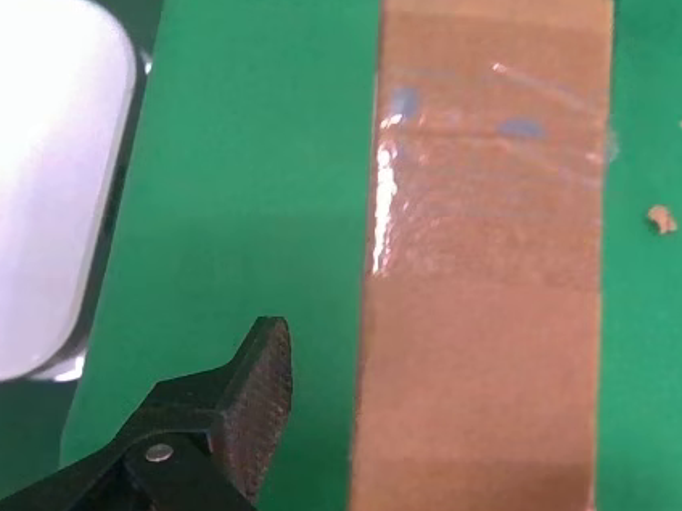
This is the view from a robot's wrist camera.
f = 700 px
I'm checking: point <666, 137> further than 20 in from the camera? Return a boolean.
False
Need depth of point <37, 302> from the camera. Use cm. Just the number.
49
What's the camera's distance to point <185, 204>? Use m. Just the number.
0.46
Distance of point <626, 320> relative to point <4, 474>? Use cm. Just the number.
41
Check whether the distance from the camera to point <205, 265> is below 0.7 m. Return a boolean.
True
